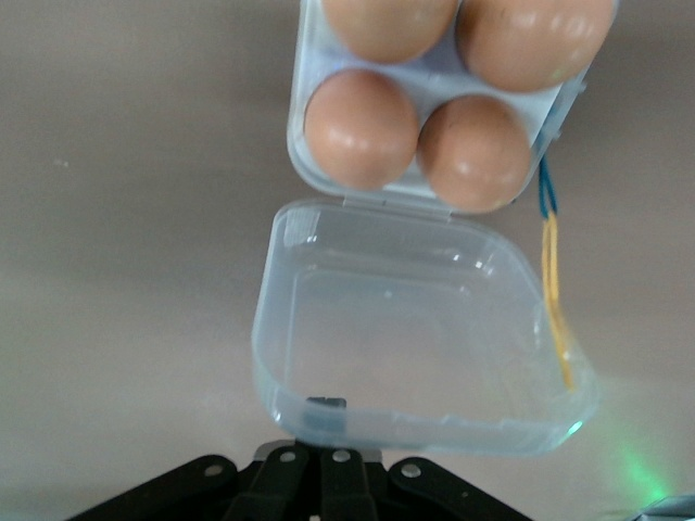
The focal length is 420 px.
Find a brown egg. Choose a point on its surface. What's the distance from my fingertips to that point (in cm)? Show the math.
Where the fingertips would meet: pixel (324, 424), depth: about 16.4 cm
Brown egg: pixel (527, 46), depth: about 13.6 cm
Ahead = object depth - fingertip depth = 13.6 - 16.4 = -2.8 cm
Right of the fingertips: about 6.8 cm
Down from the fingertips: about -13.4 cm
Total distance = sqrt(ahead^2 + right^2 + down^2) = sqrt((-2.8)^2 + 6.8^2 + (-13.4)^2) = 15.3 cm
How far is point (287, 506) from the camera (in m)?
0.092
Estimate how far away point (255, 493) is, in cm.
9.5
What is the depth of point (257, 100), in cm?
18.7
